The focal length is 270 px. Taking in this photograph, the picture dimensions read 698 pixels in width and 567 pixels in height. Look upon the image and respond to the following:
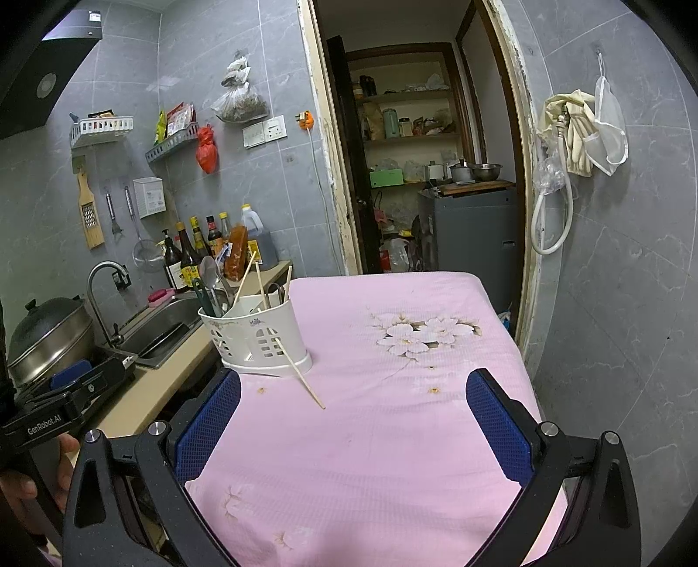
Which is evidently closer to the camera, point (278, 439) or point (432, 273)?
point (278, 439)

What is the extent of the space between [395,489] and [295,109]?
1.034 meters

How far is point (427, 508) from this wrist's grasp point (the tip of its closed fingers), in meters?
0.209

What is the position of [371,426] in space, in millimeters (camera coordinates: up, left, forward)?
(-169, -26, 313)

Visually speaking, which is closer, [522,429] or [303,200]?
[522,429]

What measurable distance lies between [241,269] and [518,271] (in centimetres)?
111.9

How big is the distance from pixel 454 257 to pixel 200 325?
115.2 centimetres

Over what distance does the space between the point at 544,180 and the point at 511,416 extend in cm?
86.3

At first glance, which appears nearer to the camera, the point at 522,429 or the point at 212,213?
the point at 522,429

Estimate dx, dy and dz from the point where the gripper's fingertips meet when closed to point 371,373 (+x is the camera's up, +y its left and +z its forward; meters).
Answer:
(-0.087, -0.032, 0.277)

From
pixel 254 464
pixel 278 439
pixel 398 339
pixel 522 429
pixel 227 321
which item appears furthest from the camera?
pixel 398 339

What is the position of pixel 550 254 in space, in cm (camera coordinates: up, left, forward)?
(14.0, -69.2, 73.1)

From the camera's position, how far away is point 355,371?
0.418 metres

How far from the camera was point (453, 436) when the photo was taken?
0.884 feet

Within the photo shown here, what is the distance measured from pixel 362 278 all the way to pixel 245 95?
746 millimetres

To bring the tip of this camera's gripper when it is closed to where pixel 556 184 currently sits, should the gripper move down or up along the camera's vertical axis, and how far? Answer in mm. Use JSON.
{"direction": "up", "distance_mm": 373}

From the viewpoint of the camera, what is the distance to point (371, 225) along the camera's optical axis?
1.733 metres

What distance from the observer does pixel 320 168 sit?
2.799 ft

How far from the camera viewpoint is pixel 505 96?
2.274ft

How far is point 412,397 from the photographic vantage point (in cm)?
34.3

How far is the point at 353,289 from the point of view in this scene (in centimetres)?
65.6

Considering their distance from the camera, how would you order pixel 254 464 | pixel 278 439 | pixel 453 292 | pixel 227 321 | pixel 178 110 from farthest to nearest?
pixel 178 110 → pixel 453 292 → pixel 227 321 → pixel 278 439 → pixel 254 464

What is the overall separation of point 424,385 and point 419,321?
0.602 feet

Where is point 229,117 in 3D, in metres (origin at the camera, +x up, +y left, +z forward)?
(0.617, 0.423, 0.717)

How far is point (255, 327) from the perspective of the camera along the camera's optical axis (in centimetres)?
39.4

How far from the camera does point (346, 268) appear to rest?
1.012m

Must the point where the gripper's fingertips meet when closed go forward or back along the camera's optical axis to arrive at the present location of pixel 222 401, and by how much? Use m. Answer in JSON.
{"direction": "back", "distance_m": 0.041}
